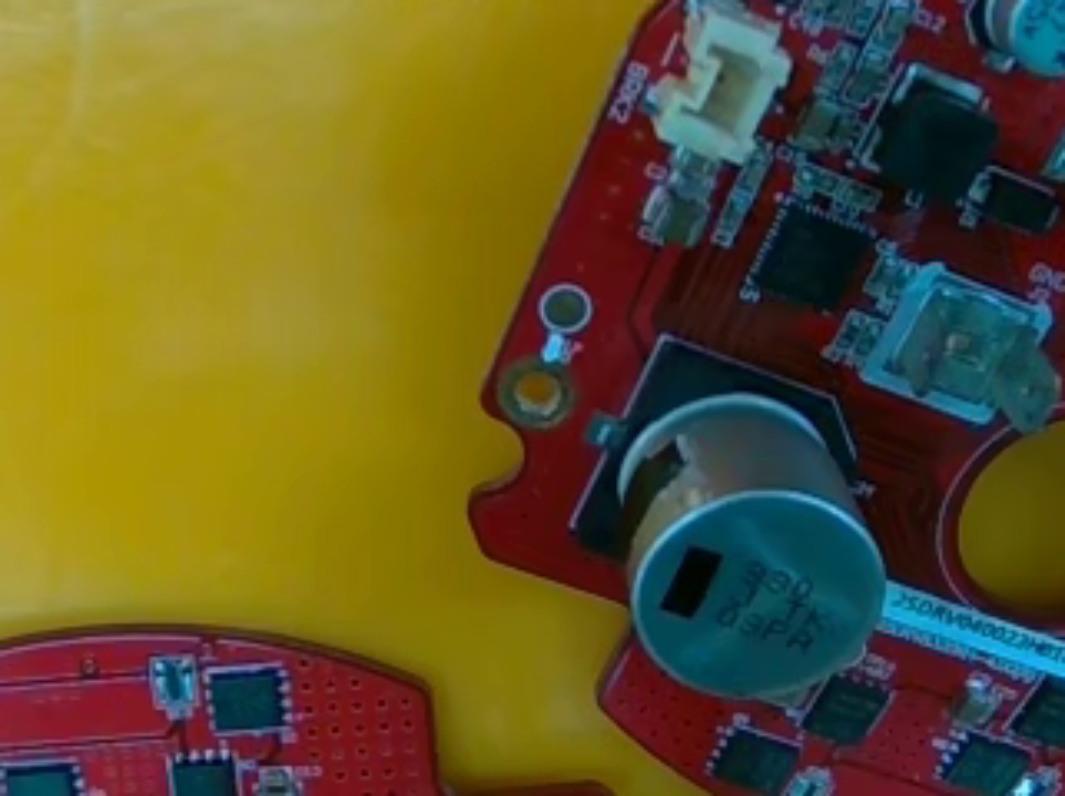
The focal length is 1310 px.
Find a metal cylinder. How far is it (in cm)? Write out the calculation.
Pixel: (741, 545)
Endpoints: (673, 411), (801, 684)
Span in the image = sqrt((801 - 673)**2 + (684 - 411)**2) = 302 px
Physical span ~ 2.0 cm
Depth = focal length * physical span / span in the image = 1310 * 2.0 / 302 = 8.7 cm
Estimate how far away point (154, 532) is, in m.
0.106
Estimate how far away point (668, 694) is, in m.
0.108
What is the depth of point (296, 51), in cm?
9.4
